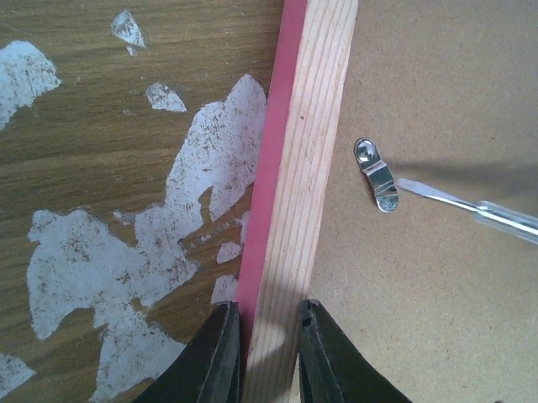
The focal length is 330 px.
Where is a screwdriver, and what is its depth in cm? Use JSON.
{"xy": [522, 226], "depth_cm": 8.7}
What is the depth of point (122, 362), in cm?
9.3
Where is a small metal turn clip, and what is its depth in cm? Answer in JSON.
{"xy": [371, 163], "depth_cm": 10.5}
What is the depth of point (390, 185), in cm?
10.6
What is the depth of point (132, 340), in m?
0.09
